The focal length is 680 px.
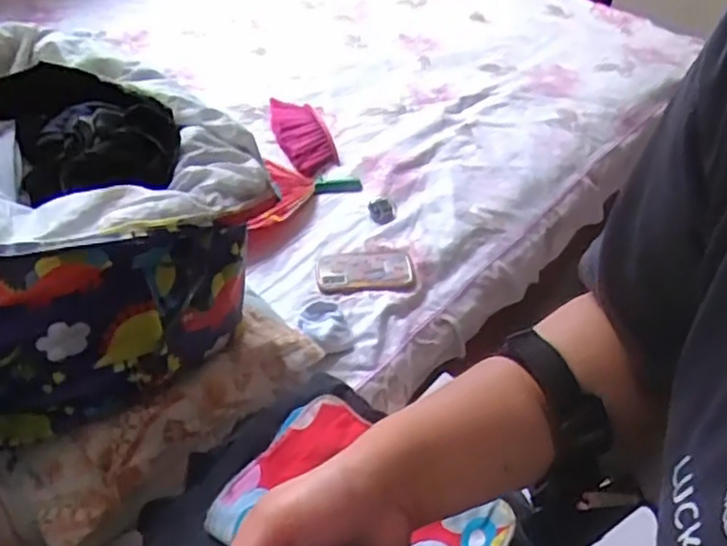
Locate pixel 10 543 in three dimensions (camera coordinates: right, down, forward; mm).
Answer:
(-380, 290, 728)

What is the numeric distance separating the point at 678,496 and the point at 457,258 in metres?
0.996

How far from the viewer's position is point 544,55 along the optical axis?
1901 millimetres

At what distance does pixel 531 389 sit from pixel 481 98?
1.375 metres

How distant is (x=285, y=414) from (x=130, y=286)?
8.65 inches

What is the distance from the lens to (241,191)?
0.755 m

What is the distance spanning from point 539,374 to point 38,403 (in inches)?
21.23

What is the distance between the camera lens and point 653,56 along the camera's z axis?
6.086 ft

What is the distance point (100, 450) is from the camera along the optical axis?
0.752m

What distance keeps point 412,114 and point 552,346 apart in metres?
1.291

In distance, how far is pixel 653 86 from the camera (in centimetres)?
177.0

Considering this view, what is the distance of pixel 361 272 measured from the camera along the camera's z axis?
1.203 meters

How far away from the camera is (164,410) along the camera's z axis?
31.34 inches

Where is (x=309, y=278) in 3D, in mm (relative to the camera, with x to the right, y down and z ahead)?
(-93, 9, 1185)

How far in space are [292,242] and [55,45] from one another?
0.497 m

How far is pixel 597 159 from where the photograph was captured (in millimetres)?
1543

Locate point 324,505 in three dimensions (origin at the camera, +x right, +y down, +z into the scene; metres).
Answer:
(-0.018, 0.109, 0.316)

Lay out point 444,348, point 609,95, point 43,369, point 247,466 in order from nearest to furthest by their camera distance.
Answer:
point 247,466 < point 43,369 < point 444,348 < point 609,95

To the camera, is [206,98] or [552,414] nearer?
[552,414]

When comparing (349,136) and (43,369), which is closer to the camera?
(43,369)

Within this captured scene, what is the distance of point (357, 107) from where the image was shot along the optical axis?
162.1cm

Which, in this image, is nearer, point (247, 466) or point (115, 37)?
point (247, 466)

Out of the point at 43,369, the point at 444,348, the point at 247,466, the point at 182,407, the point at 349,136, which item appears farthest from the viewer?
the point at 349,136
